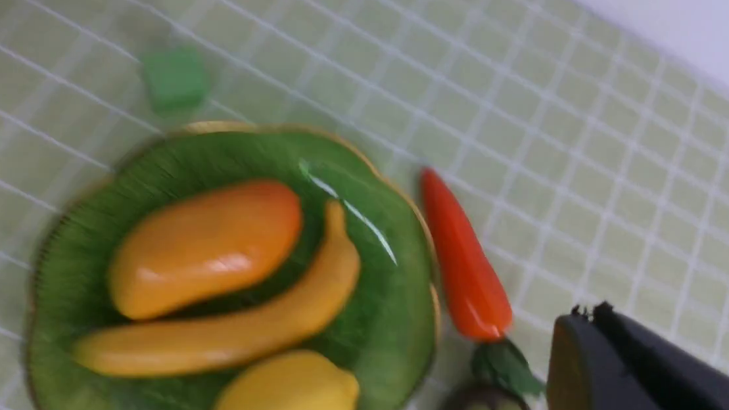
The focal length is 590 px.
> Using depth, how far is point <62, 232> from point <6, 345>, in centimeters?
roughly 7.5 centimeters
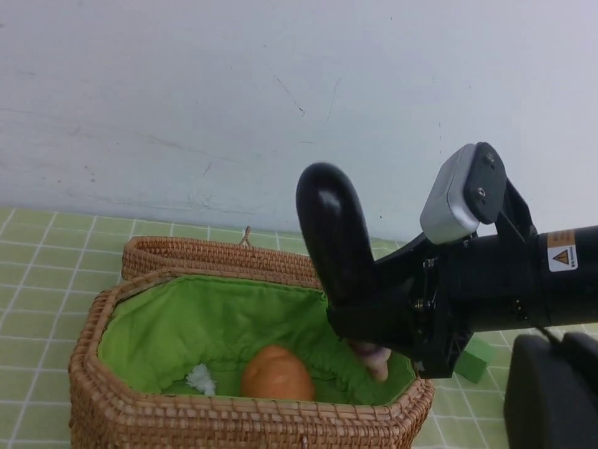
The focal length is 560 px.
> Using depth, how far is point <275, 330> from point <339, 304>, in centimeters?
roughly 17.0 centimeters
